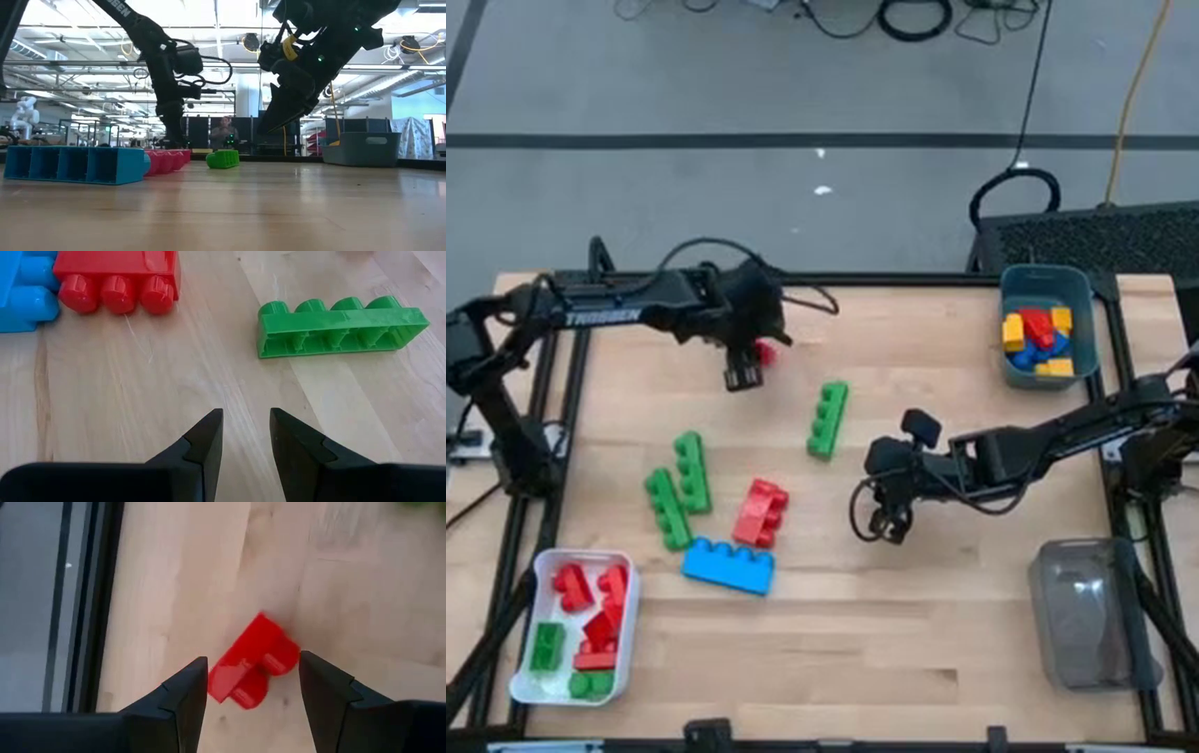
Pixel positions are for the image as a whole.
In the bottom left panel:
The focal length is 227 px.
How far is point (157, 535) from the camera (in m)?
0.164
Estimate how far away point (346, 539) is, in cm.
13.1
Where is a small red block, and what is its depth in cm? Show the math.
Position in the image: (254, 662)
Edge pixels: (228, 697), (283, 631)
Apparent span = √((283 − 228)² + (697 − 631)²) = 86 px
Real span ≈ 4.9 cm
Depth = focal length × real span / apparent span = 227 × 4.9 / 86 = 12.9 cm
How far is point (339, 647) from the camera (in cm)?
13.5
